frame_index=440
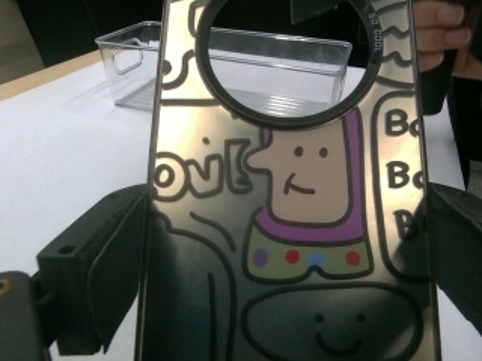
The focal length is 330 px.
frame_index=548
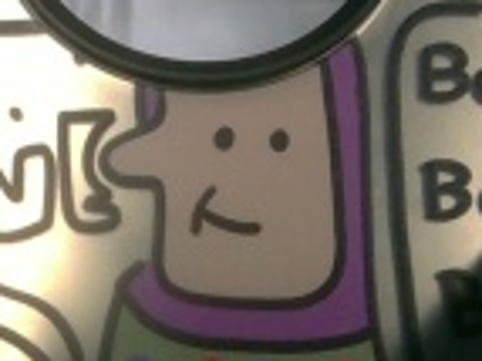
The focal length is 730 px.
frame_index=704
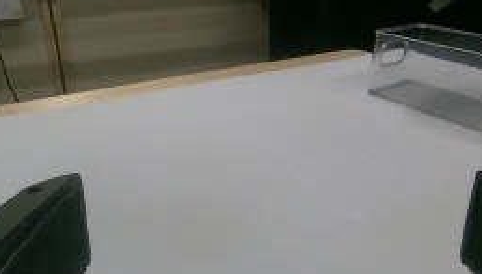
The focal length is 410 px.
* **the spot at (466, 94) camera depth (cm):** 40.8
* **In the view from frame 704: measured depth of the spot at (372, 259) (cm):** 22.9
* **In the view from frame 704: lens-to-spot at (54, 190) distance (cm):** 8.0
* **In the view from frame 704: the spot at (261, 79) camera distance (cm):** 53.5
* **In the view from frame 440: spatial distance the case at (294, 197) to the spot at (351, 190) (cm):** 1.5
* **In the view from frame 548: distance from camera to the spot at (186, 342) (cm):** 8.1
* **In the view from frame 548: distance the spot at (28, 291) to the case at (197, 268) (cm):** 1.9
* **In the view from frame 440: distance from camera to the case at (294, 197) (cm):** 8.4
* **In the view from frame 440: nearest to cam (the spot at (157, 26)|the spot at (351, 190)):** spot at (351, 190)
